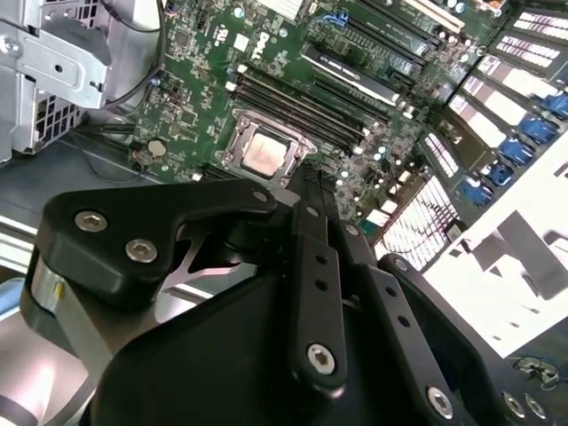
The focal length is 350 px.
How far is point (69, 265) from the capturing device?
0.069 meters

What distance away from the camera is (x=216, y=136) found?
39.4 cm

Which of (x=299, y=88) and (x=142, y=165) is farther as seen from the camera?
(x=142, y=165)

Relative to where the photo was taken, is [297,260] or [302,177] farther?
[302,177]

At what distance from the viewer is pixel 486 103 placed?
0.299m

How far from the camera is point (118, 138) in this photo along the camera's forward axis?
16.55 inches

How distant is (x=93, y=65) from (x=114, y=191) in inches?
9.86

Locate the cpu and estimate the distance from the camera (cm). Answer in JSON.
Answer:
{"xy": [264, 153], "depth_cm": 39.4}

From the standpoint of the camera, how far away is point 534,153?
0.241m

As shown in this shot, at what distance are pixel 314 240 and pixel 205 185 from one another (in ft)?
0.118

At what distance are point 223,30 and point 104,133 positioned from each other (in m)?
0.196

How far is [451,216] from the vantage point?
30.4 centimetres

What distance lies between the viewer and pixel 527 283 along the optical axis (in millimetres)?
508

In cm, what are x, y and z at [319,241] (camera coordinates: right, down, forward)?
(1.1, 0.9, 10.0)

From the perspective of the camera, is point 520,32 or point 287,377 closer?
point 287,377

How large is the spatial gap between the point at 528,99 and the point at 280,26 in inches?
8.52

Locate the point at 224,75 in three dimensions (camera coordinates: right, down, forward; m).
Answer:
(-0.058, -0.137, 0.357)

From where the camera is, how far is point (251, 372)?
2.49 inches
